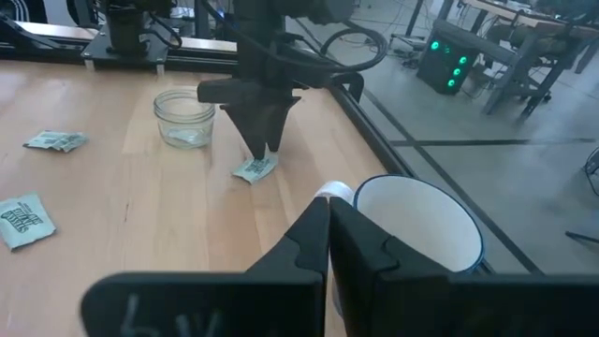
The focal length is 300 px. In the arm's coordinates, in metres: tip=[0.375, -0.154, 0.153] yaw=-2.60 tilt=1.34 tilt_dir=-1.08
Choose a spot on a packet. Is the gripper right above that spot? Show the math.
Packet: pixel (255, 168)
Going straight down, the gripper lands: below the picture
Offset right in the picture ≈ -0.040 m
Offset up in the picture ≈ 0.229 m
Picture right, in the arm's axes = (cos(yaw), sin(yaw)) = (cos(-2.60), sin(-2.60)) = (-0.857, -0.516)
Picture up, in the arm's axes = (-sin(yaw), cos(yaw)) = (0.516, -0.857)
Move = offset right × picture right + offset up × picture up = -0.040 × (-0.857, -0.516) + 0.229 × (0.516, -0.857) = (0.152, -0.176) m
New position = tip + move = (0.375, -0.154) + (0.152, -0.176) = (0.527, -0.330) m
Length of the move = √(0.152² + (-0.176)²) = 0.233 m
Lined up (within 0.02 m)? 0.233 ≥ 0.02, so no
